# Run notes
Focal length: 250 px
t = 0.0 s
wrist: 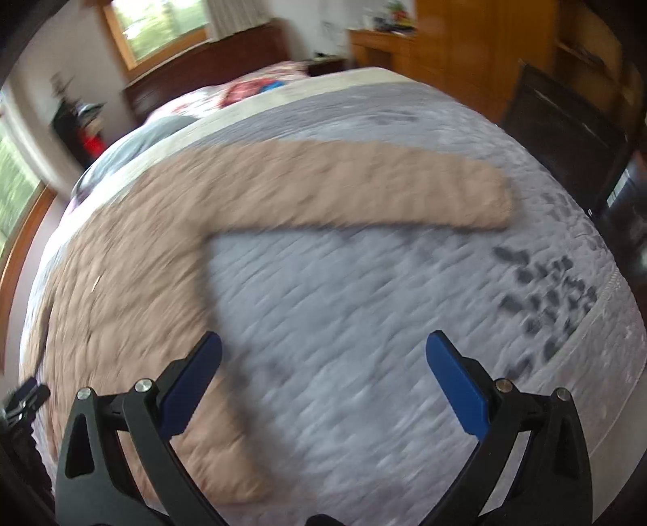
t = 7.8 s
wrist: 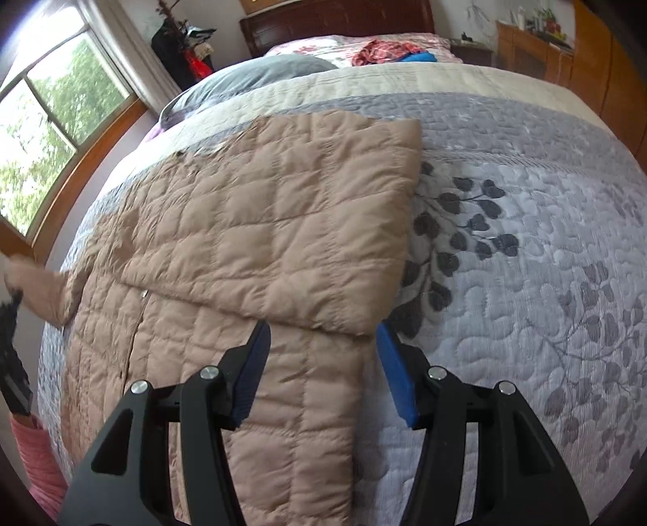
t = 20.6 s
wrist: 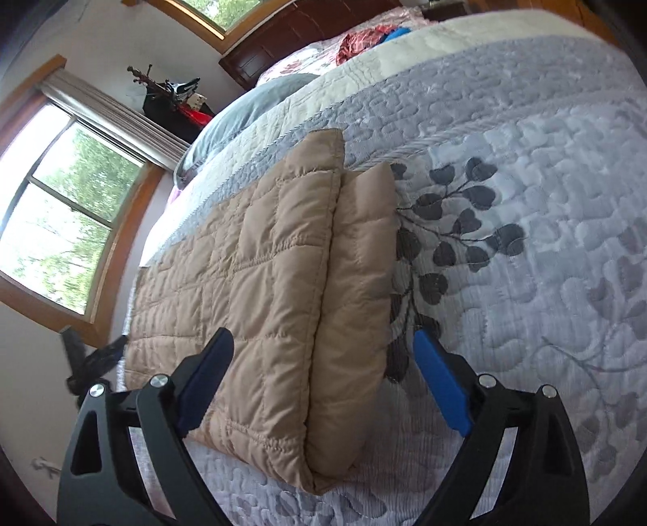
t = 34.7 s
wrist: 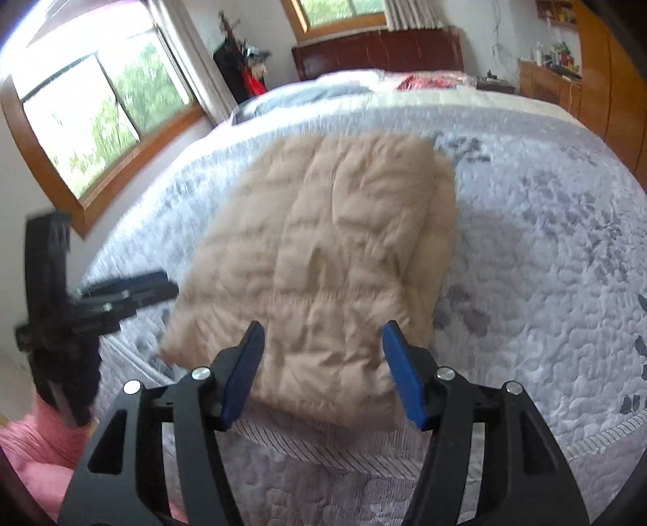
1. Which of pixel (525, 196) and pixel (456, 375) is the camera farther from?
Pixel (525, 196)
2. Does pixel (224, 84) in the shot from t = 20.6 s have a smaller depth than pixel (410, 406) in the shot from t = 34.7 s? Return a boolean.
False
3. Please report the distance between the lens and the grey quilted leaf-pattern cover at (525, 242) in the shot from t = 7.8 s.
0.151 meters
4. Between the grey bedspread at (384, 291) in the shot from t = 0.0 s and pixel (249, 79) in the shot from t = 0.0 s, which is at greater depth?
Pixel (249, 79) in the shot from t = 0.0 s
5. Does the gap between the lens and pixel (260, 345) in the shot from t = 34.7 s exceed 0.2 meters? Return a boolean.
False
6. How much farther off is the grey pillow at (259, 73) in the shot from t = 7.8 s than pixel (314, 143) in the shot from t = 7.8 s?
0.402 meters
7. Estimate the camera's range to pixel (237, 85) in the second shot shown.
0.661 meters
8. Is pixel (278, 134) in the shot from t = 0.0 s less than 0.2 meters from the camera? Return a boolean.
False
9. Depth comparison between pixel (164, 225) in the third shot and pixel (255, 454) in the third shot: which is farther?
Pixel (164, 225) in the third shot
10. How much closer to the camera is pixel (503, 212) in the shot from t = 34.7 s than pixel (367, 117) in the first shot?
0.135 meters
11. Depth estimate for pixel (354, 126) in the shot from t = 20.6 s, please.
0.240 meters
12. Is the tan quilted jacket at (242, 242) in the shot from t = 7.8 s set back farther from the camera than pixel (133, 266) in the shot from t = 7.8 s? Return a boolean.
False
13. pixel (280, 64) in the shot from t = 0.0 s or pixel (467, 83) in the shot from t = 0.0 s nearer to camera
Pixel (467, 83) in the shot from t = 0.0 s
